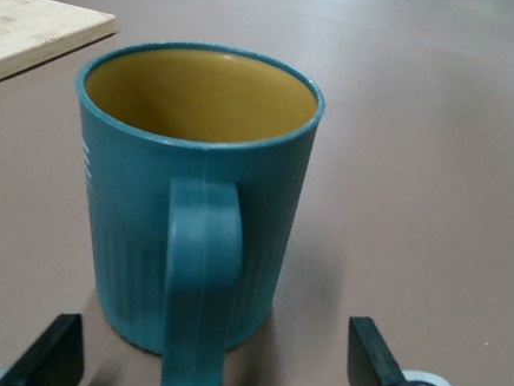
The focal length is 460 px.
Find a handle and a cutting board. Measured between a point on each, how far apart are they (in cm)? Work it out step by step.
Handle: pixel (204, 246), depth ≈ 11.0 cm
Cutting board: pixel (15, 31), depth ≈ 39.2 cm
Gap across the image ≈ 22.7 cm
Depth gap = 39.2 − 11.0 = 28.2 cm
Total distance = √(gap across the image² + depth gap²) = √(22.7² + 28.2²) = 36.2 cm
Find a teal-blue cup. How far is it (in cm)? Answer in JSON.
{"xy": [199, 131], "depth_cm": 19.3}
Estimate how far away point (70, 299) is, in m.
0.184
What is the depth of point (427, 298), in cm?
21.1
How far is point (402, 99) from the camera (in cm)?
42.1
